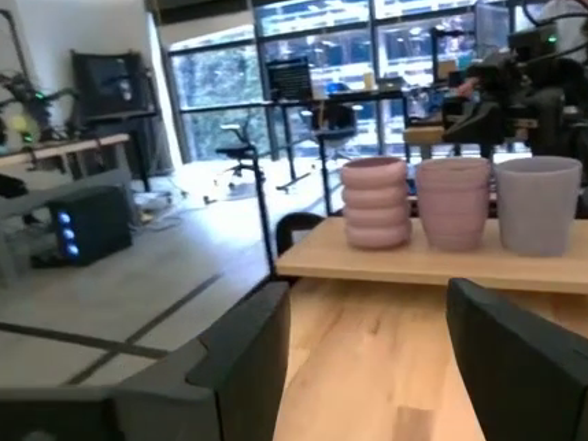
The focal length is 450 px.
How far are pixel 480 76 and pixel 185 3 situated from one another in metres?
4.704

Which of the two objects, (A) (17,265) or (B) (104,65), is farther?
(B) (104,65)

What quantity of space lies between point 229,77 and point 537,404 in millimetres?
4917

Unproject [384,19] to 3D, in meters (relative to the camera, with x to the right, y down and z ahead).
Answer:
(0.806, -1.779, 3.881)

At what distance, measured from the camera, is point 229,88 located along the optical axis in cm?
472.2

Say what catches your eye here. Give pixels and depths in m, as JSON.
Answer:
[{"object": "shelf", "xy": [458, 262], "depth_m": 0.489}]

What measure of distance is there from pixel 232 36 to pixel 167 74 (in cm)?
86.5

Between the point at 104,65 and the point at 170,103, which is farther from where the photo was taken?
the point at 170,103

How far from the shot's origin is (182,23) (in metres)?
4.693

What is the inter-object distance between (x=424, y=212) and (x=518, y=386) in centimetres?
45.7

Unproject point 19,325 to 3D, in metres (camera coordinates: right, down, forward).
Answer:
(-1.449, 0.557, 2.444)

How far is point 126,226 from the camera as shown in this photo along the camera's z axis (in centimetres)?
345.7

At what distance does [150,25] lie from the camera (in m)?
4.770

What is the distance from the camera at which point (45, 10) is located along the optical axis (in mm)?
4065

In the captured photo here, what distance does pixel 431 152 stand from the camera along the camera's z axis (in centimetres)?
208.9

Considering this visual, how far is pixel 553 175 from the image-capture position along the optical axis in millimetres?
431

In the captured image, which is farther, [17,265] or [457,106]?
[17,265]

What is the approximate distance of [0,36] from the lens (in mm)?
3974
